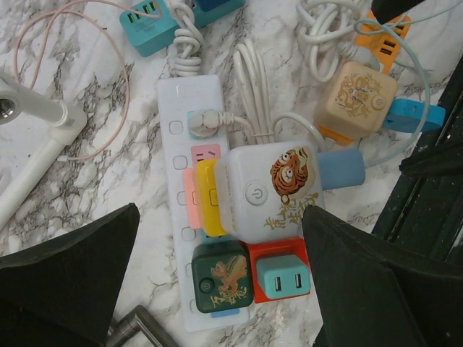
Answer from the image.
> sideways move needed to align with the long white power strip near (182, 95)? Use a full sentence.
Centering the tool tip on the long white power strip near (182, 95) calls for a sideways translation of 5.4 centimetres left.
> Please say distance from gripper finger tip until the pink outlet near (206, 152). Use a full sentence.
The distance separating the pink outlet near (206, 152) from the fingertips is 19.5 centimetres.
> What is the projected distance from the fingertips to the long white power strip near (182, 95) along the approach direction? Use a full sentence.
Moving straight along its axis, the tool tip reaches the level of the long white power strip near (182, 95) after 20.9 centimetres.
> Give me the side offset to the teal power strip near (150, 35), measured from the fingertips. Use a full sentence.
Measured sideways from the fingers, the position of the teal power strip near (150, 35) is 9.7 centimetres left.
